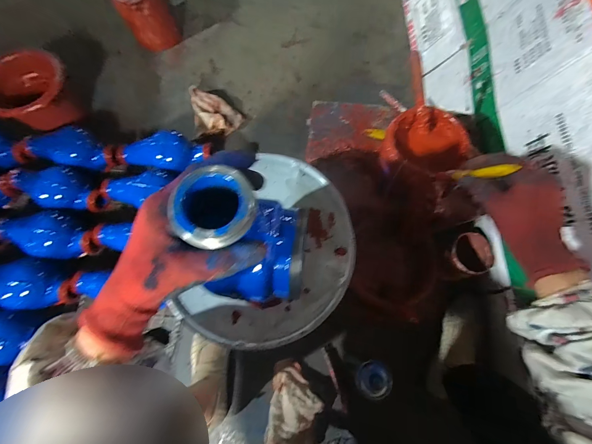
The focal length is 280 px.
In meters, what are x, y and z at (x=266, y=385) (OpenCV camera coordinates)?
(-0.070, 0.387, 0.656)

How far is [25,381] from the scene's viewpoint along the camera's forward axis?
18.8 cm

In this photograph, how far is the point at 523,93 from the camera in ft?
1.839

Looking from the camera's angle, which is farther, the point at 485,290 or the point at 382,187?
the point at 485,290

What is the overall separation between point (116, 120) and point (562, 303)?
112.8cm

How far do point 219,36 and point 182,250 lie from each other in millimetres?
1094

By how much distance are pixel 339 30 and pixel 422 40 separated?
280 mm

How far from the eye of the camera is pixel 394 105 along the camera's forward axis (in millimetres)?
654

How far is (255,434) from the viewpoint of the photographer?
635 millimetres

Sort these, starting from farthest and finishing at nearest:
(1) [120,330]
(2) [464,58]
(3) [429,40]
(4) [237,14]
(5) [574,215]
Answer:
(4) [237,14] > (3) [429,40] > (2) [464,58] > (5) [574,215] > (1) [120,330]

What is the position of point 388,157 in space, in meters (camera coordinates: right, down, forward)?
(0.165, -0.114, 0.495)

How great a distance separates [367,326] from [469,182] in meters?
0.473

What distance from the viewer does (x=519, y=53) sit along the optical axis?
59.2 cm

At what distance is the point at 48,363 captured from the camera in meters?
0.198

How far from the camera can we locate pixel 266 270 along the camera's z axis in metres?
0.266

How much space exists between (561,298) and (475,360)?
0.488m

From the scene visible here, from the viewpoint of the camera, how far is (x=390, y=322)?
71.0 centimetres

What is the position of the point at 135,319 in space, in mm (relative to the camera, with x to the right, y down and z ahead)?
(-124, 75, 214)

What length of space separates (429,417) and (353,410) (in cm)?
17.5

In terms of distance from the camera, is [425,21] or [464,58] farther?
[425,21]

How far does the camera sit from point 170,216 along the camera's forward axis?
18.3cm

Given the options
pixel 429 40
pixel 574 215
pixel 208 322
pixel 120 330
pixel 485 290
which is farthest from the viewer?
pixel 429 40

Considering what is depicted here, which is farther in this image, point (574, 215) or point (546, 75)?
point (546, 75)
